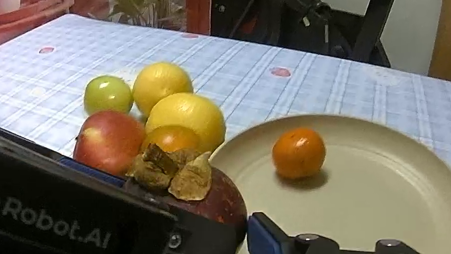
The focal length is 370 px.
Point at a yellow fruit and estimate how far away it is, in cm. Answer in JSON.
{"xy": [192, 111], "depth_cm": 28.0}
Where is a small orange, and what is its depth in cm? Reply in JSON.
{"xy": [297, 152], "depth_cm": 25.7}
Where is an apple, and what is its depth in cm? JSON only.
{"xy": [111, 136], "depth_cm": 25.0}
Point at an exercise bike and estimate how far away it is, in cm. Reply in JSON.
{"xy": [264, 0], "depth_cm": 122.8}
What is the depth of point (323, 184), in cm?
26.2
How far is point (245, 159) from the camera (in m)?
0.288
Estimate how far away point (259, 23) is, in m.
1.296
